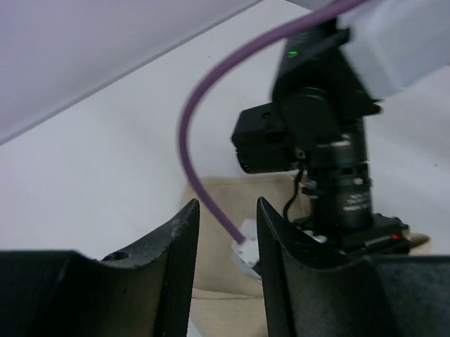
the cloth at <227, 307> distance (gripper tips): 20.3 cm
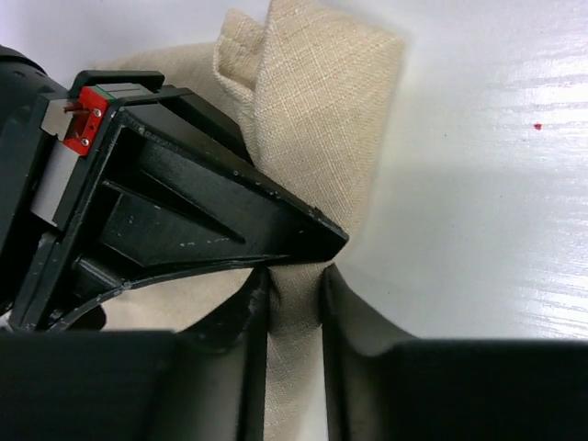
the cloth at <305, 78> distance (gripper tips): 7.3 cm
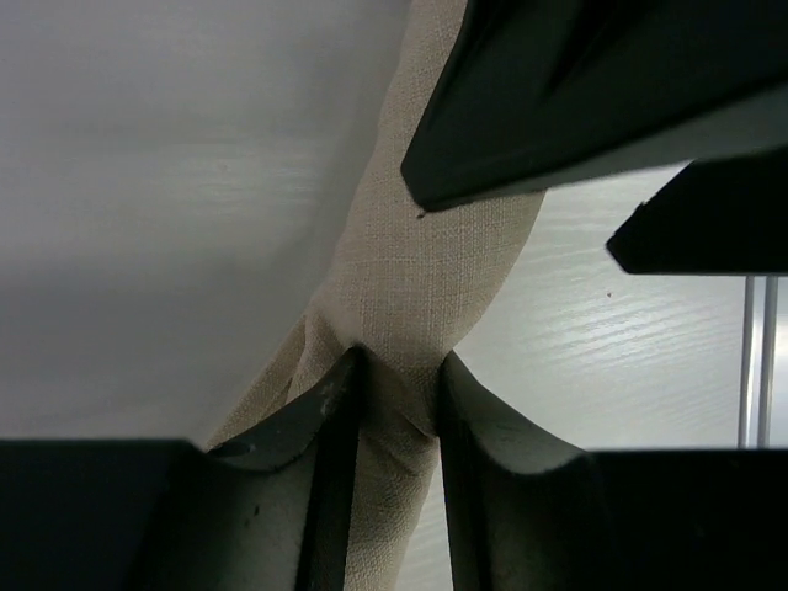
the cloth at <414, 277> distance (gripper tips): 3.5 cm
